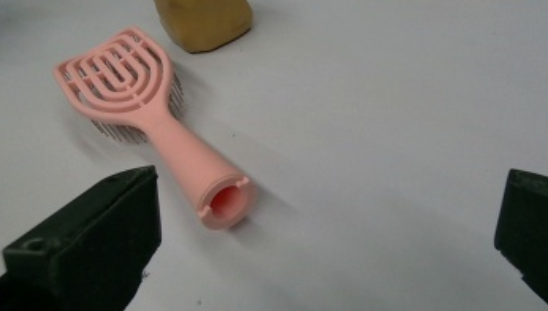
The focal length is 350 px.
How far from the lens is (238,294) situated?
162 mm

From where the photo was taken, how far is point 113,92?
23.9 cm

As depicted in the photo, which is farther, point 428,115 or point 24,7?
point 24,7

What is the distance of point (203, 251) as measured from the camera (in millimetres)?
181

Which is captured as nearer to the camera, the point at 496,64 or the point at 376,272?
the point at 376,272

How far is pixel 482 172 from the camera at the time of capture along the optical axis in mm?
179

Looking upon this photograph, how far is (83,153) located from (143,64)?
7.7 cm

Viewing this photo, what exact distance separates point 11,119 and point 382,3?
0.34 meters

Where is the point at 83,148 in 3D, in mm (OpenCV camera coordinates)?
(-137, -5, 255)

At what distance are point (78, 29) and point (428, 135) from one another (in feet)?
1.30

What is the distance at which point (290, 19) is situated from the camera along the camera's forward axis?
33.1 centimetres

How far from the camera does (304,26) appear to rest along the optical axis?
31.9 centimetres

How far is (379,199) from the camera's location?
18.1 cm

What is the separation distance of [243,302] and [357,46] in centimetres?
21.4

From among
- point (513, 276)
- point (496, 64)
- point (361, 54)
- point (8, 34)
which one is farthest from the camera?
point (8, 34)

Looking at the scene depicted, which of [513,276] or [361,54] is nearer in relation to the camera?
[513,276]

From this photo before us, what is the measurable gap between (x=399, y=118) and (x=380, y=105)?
0.02 m

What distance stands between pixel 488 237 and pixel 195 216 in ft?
0.49

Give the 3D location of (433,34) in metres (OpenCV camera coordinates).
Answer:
(0.130, -0.099, 0.272)

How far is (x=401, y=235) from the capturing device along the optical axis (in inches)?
6.49

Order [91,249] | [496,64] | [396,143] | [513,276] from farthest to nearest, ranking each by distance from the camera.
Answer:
[496,64] → [396,143] → [513,276] → [91,249]

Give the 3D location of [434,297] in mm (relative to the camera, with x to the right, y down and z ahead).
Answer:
(69, 60, 143)

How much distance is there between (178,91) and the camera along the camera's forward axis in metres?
0.26
